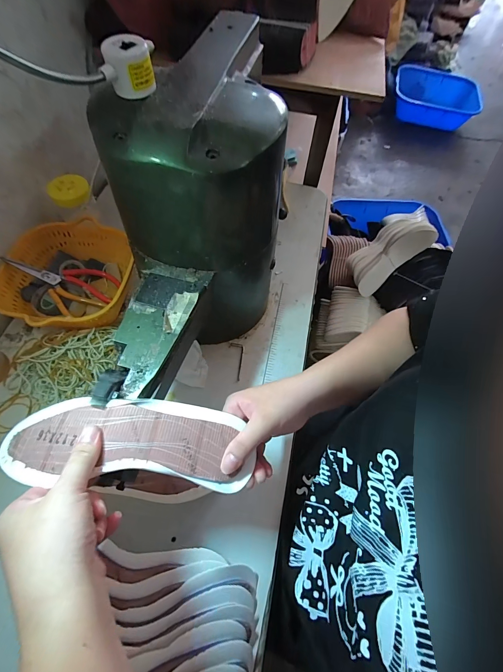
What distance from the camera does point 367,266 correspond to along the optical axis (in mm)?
922

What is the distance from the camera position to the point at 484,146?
193.3 cm

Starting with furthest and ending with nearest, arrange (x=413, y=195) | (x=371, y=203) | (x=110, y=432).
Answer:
(x=413, y=195), (x=371, y=203), (x=110, y=432)

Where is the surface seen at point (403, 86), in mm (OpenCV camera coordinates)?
(983, -1606, 1945)

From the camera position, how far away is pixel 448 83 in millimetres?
1934

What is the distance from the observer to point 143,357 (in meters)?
0.310

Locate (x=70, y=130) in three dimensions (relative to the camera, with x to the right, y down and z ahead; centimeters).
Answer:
(-34.0, -38.6, 55.9)

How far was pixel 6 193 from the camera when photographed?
48.1 cm

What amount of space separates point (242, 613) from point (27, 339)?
511 millimetres

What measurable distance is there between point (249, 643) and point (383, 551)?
24.5 cm

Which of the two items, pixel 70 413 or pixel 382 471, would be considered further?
pixel 70 413

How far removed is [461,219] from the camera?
173.6 cm

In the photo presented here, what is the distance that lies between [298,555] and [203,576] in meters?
0.112

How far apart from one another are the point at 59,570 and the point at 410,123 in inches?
104.83

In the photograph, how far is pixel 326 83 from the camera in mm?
585

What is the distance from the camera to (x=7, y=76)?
44.8 cm

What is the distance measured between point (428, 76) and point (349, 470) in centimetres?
272.3

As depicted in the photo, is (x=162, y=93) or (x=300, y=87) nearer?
(x=162, y=93)

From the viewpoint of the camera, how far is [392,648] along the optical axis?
0.573 ft

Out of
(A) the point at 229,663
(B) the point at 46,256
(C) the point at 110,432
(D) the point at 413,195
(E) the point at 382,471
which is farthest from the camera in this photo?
(D) the point at 413,195

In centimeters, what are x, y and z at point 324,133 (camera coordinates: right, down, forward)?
(16.1, -44.2, 65.7)

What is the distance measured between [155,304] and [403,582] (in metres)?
0.322
